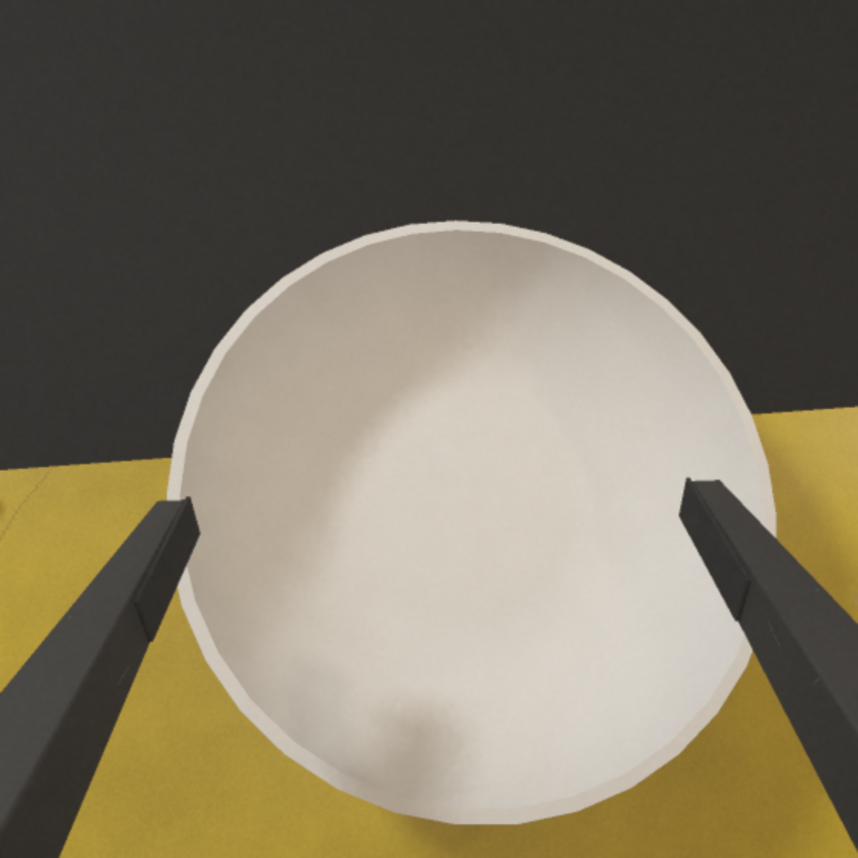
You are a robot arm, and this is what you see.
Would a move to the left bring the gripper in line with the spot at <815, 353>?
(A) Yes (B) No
(B) No
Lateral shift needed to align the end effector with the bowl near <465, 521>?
Right 0.9 centimetres
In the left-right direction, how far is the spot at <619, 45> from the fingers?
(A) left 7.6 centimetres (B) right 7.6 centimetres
(B) right 7.6 centimetres
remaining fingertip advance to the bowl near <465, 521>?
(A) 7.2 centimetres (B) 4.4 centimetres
(B) 4.4 centimetres
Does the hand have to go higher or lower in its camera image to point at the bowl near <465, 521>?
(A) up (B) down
(B) down
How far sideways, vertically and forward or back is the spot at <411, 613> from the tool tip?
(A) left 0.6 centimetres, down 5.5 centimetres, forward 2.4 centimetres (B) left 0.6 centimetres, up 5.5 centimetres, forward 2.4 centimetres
(A) left 0.6 centimetres, down 5.5 centimetres, forward 2.4 centimetres
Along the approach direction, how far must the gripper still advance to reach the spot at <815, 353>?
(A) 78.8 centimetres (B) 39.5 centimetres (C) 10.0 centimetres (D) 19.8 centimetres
(C) 10.0 centimetres
